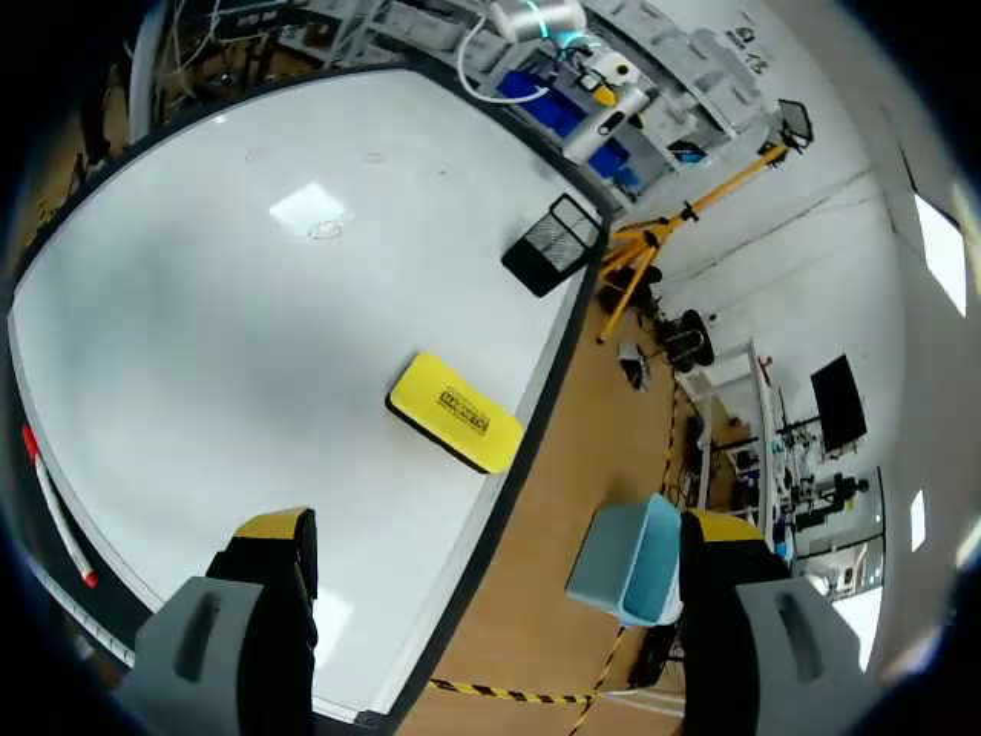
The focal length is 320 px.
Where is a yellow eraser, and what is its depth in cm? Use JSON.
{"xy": [431, 397], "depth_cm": 23.5}
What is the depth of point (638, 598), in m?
1.108
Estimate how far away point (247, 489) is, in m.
0.158
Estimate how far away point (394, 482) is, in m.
0.224
